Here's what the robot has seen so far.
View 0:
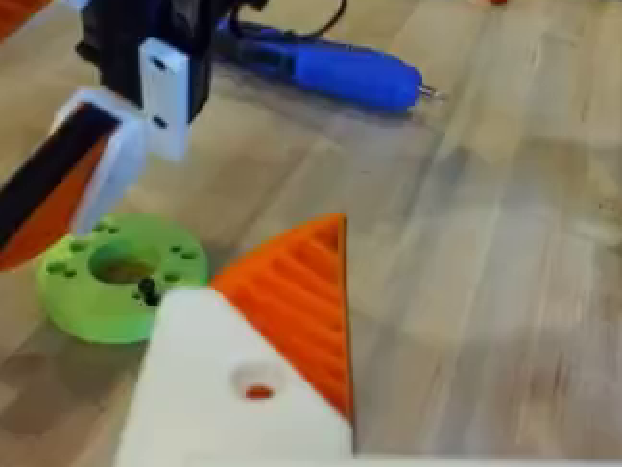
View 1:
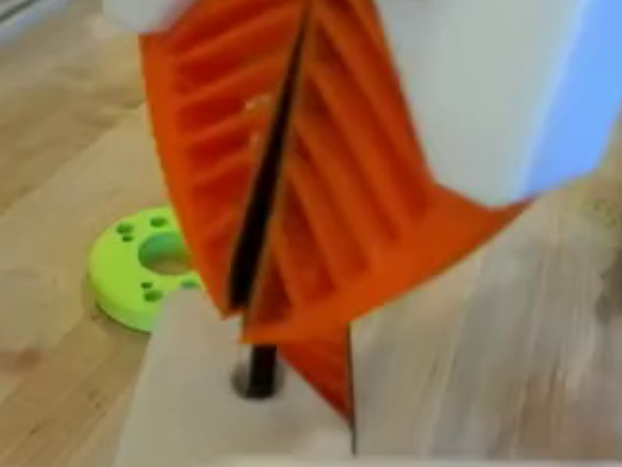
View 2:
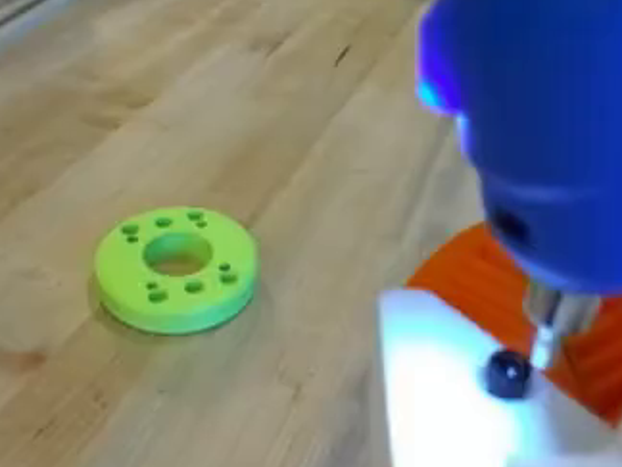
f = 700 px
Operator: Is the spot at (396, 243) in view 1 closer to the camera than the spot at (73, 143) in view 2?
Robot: Yep
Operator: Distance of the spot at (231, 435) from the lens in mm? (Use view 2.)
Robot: 329
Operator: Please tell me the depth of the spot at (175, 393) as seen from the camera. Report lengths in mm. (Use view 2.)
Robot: 345
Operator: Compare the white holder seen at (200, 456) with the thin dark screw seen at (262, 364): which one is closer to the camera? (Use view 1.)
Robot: white holder
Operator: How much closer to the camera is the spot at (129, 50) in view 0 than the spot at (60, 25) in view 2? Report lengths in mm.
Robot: 357
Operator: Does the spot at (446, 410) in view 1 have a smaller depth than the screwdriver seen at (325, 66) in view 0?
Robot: Yep
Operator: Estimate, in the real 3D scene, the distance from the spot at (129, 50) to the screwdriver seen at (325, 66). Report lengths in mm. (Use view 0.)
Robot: 289
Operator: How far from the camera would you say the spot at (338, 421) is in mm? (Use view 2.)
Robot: 338
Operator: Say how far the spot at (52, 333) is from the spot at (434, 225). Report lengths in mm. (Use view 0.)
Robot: 242
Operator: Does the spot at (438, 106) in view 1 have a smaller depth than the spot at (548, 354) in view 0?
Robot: Yep
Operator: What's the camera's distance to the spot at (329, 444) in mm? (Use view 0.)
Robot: 120
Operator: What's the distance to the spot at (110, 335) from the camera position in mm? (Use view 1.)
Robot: 369
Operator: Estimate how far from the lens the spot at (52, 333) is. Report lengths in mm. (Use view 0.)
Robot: 370
